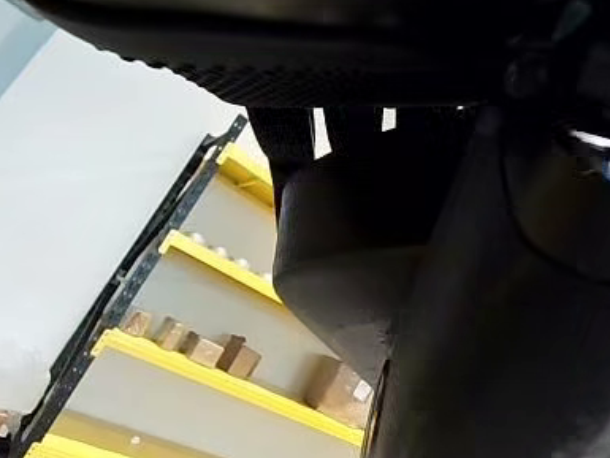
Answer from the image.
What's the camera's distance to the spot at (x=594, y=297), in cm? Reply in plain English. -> The distance from the camera to the spot at (x=594, y=297) is 6 cm.
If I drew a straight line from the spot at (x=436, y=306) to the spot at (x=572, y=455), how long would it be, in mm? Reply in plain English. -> The direct distance between the spot at (x=436, y=306) and the spot at (x=572, y=455) works out to 36 mm.
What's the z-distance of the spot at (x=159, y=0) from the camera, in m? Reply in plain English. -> The range from the camera to the spot at (x=159, y=0) is 0.06 m.
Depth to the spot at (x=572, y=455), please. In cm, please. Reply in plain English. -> Seen from the camera, the spot at (x=572, y=455) lies at a depth of 8 cm.
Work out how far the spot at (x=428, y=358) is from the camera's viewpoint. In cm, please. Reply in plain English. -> The camera sees the spot at (x=428, y=358) at a depth of 9 cm.
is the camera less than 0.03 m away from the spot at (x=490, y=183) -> no
